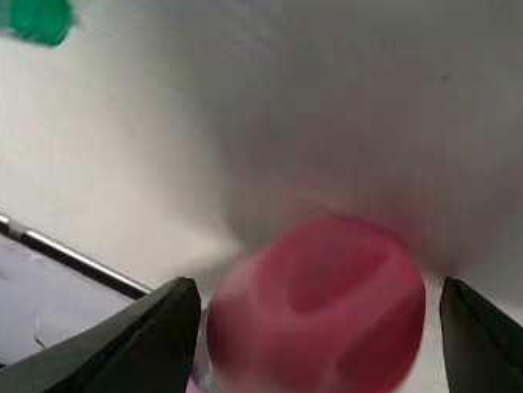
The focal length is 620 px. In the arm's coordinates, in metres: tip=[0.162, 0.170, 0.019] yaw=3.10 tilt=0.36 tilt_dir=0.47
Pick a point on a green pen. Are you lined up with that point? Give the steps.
Green pen: at (22, 8)
Going straight down, the gripper lands at: (334, 252)
Gap right in the image ~ -0.050 m
Gap up in the image ~ 0.069 m
Image right, in the arm's axes = (cos(yaw), sin(yaw)) = (cos(3.10), sin(3.10)) = (-0.999, 0.042)
Image up, in the arm's axes = (-sin(yaw), cos(yaw)) = (-0.042, -0.999)
Move = gap right * image right + gap up * image up = -0.050 * (-0.999, 0.042) + 0.069 * (-0.042, -0.999) = (0.047, -0.071) m
Goal = tip + move = (0.162, 0.170) + (0.047, -0.071) = (0.209, 0.099) m
Length of the move = sqrt(0.047**2 + (-0.071)**2) = 0.085 m
Lined up (within 0.02 m)? 0.085 >= 0.02, so no
